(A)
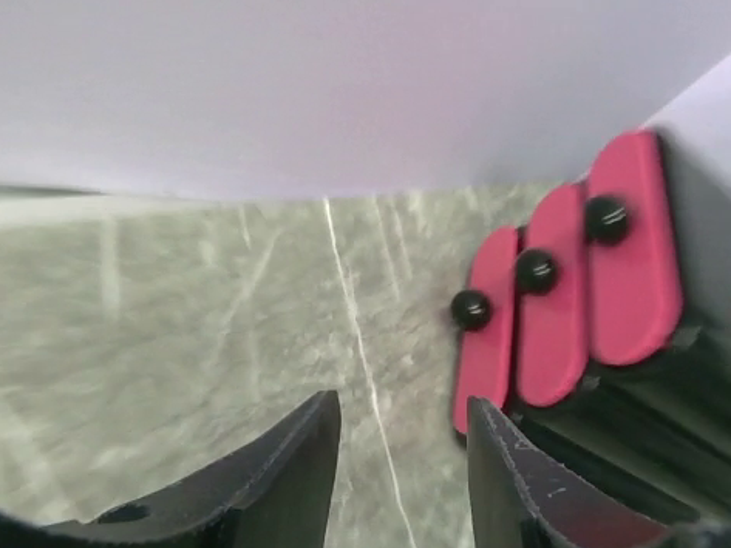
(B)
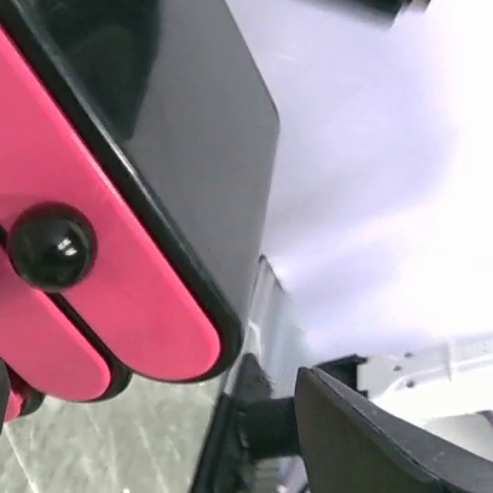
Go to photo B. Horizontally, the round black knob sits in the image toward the left.
